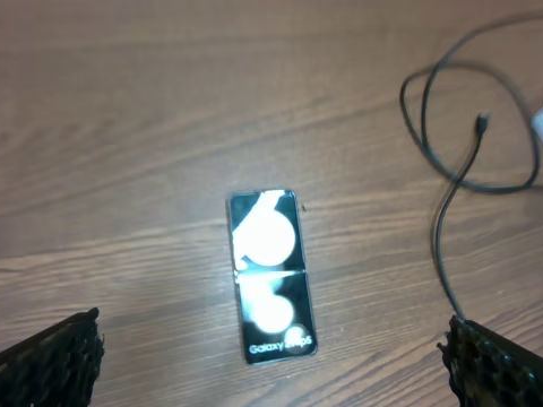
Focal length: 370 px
**Question:** What depth does the camera see pixel [25, 48] at, in millimeters?
**Answer:** 378

**Question:** How far is pixel [381, 224] from where the picture was taken, in millimeters?
**Answer:** 403

**Question:** Depth estimate for pixel [103, 49], please. Measure in millimeters.
**Answer:** 394

